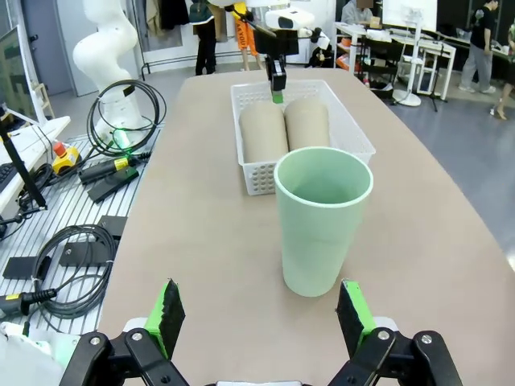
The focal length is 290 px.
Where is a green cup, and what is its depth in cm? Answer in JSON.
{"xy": [324, 184], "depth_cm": 29.3}
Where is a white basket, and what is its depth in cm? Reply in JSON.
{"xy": [349, 138], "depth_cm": 51.0}
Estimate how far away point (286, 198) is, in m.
0.234
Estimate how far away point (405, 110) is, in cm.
262.7
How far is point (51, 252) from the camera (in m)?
0.568
